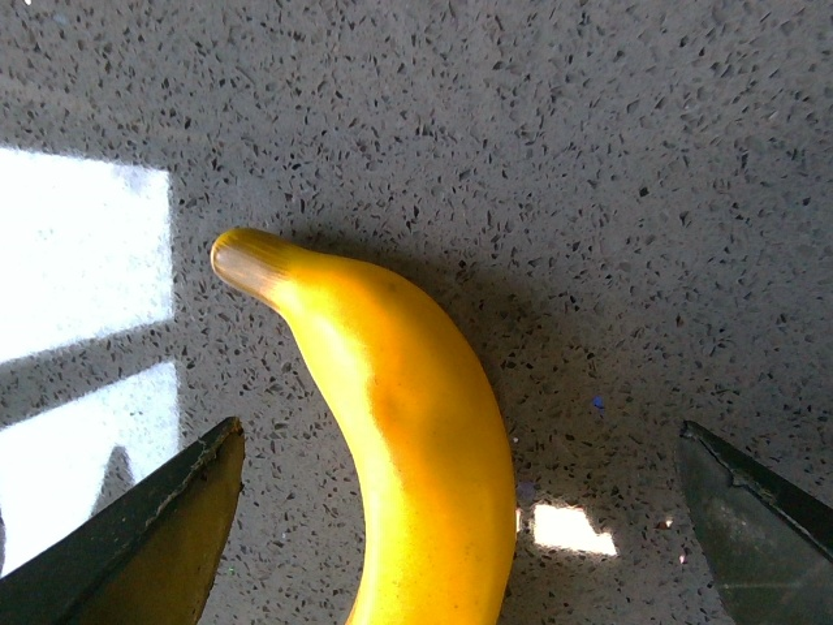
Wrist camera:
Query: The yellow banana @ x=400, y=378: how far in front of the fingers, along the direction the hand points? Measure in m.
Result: Approx. 0.019 m.
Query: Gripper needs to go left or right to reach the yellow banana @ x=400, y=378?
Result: Left.
